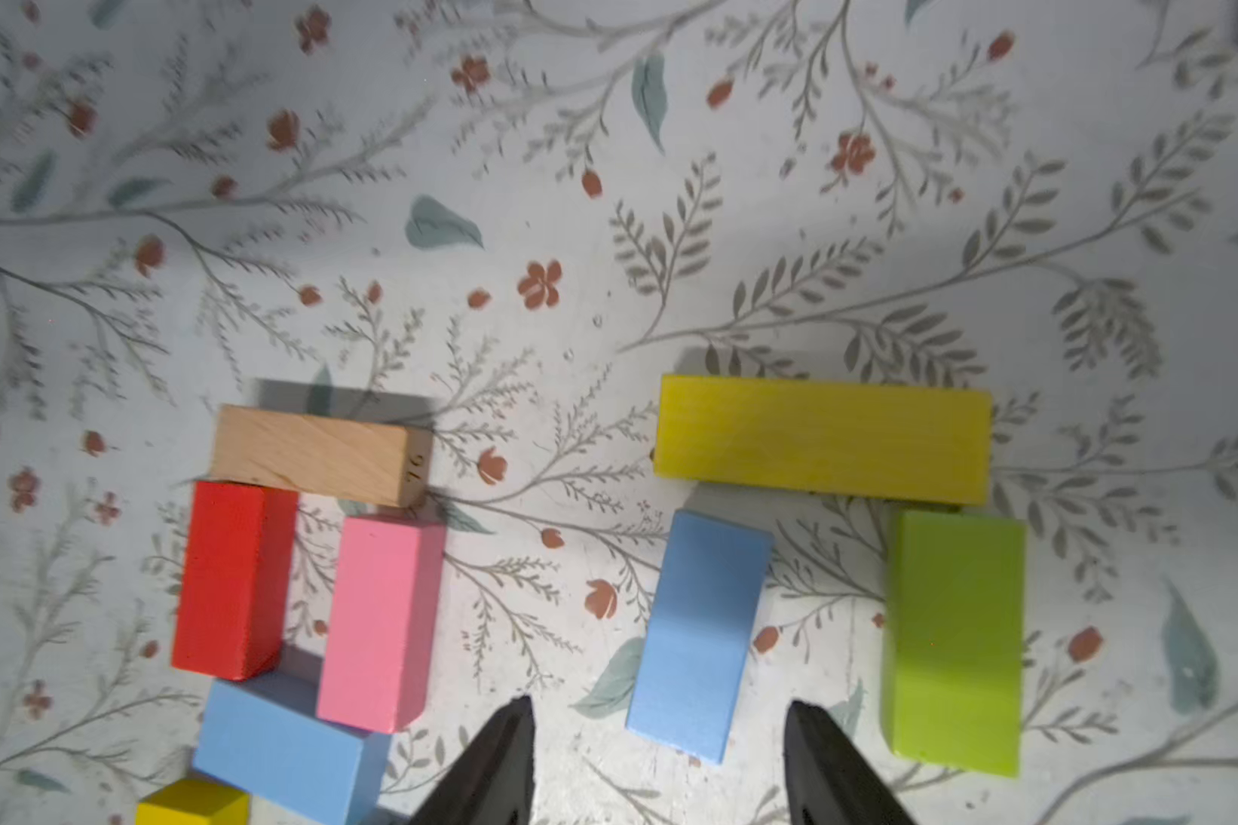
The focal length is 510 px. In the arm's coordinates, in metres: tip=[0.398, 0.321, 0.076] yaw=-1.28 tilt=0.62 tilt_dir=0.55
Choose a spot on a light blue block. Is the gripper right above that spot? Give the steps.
Light blue block: at (702, 635)
Spot straight below the gripper: (700, 661)
Error right in the picture ≈ 0.000 m
Error up in the picture ≈ 0.007 m
Picture right, in the arm's axes = (cos(yaw), sin(yaw)) = (cos(-1.28), sin(-1.28)) = (0.287, -0.958)
Picture up, in the arm's axes = (-sin(yaw), cos(yaw)) = (0.958, 0.287)
Move = error right × picture right + error up × picture up = 0.000 × (0.287, -0.958) + 0.007 × (0.958, 0.287) = (0.007, 0.002) m
Target = tip + move = (0.398, 0.321) + (0.007, 0.002) = (0.405, 0.323) m
Length of the move = √(0.007² + 0.002²) = 0.007 m
Lined up (within 0.02 m)? 0.007 < 0.02, so yes
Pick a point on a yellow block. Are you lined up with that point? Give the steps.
Yellow block: at (822, 437)
Spot straight below the gripper: (700, 661)
Error right in the picture ≈ 0.034 m
Error up in the picture ≈ 0.059 m
Picture right, in the arm's axes = (cos(yaw), sin(yaw)) = (cos(-1.28), sin(-1.28)) = (0.287, -0.958)
Picture up, in the arm's axes = (-sin(yaw), cos(yaw)) = (0.958, 0.287)
Move = error right × picture right + error up × picture up = 0.034 × (0.287, -0.958) + 0.059 × (0.958, 0.287) = (0.066, -0.016) m
Target = tip + move = (0.398, 0.321) + (0.066, -0.016) = (0.464, 0.305) m
Length of the move = √(0.066² + (-0.016)²) = 0.068 m
Lined up (within 0.02 m)? 0.068 ≥ 0.02, so no
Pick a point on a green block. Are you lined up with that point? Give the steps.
Green block: at (954, 642)
Spot straight below the gripper: (700, 661)
Error right in the picture ≈ 0.066 m
Error up in the picture ≈ 0.008 m
Picture right, in the arm's axes = (cos(yaw), sin(yaw)) = (cos(-1.28), sin(-1.28)) = (0.287, -0.958)
Picture up, in the arm's axes = (-sin(yaw), cos(yaw)) = (0.958, 0.287)
Move = error right × picture right + error up × picture up = 0.066 × (0.287, -0.958) + 0.008 × (0.958, 0.287) = (0.027, -0.061) m
Target = tip + move = (0.398, 0.321) + (0.027, -0.061) = (0.425, 0.260) m
Length of the move = √(0.027² + (-0.061)²) = 0.067 m
Lined up (within 0.02 m)? 0.067 ≥ 0.02, so no
